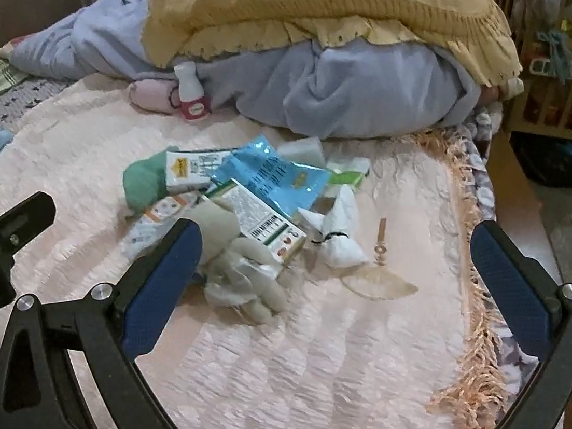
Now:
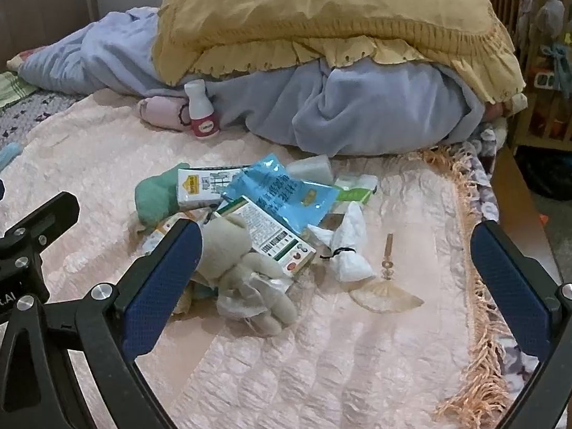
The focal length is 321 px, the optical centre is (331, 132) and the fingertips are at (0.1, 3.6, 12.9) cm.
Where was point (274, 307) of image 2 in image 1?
[264, 294]
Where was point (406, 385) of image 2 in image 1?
[399, 375]
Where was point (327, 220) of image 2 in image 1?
[318, 203]
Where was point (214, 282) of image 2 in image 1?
[202, 269]
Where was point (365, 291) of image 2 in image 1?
[358, 277]
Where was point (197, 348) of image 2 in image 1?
[185, 337]
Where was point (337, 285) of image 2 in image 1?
[329, 270]
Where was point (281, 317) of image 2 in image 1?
[270, 304]
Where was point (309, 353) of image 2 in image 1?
[299, 341]
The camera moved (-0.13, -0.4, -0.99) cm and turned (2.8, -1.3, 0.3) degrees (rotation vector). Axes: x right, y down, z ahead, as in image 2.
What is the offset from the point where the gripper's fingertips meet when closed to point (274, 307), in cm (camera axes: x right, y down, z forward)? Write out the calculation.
In image 1: (264, 294)
Lens distortion: too large to triangulate
Depth by eye: about 24.8 cm
Right of the camera: about -4.9 cm
Down from the camera: about 15.3 cm
From the fingertips = (right, down, depth) - fingertips = (-4.9, 15.3, 24.8) - (0.1, 3.6, 12.9) = (-5.0, 11.7, 11.9) cm
Between the fingers? no
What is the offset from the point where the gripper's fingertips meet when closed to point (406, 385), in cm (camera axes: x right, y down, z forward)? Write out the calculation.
In image 1: (399, 375)
Lens distortion: too large to triangulate
Depth by eye: about 18.7 cm
Right of the camera: about 5.8 cm
Down from the camera: about 19.7 cm
From the fingertips = (right, down, depth) - fingertips = (5.8, 19.7, 18.7) - (0.1, 3.6, 12.9) = (5.7, 16.1, 5.8) cm
Between the fingers? no
